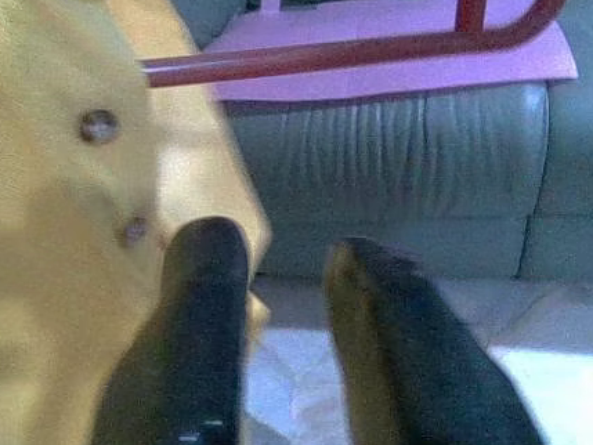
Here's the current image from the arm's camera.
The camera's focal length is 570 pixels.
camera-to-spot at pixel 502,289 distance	100 cm
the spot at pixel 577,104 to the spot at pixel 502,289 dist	39 cm
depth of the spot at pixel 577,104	72 cm
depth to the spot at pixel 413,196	79 cm
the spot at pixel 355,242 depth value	10 cm
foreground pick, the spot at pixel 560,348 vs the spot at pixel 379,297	The spot at pixel 379,297
